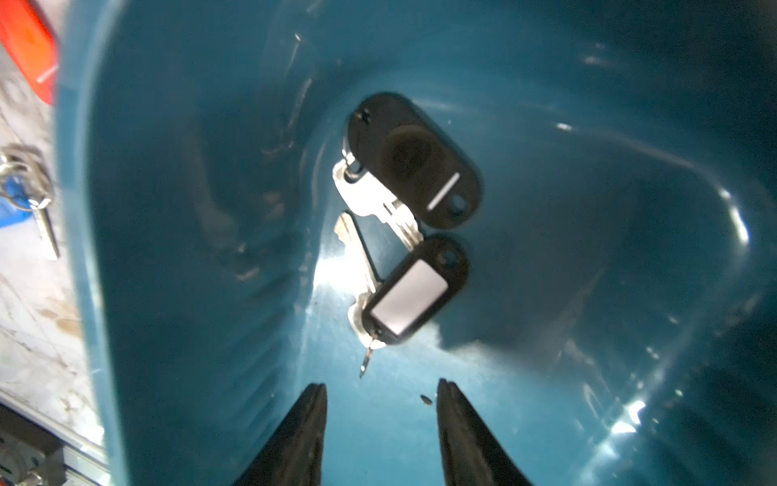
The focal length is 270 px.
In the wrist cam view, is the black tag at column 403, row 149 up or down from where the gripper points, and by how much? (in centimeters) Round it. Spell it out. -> up seven centimetres
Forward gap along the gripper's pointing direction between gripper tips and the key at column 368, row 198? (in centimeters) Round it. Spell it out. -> three centimetres
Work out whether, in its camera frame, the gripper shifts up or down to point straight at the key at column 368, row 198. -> up
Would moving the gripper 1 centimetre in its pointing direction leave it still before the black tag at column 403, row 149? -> yes
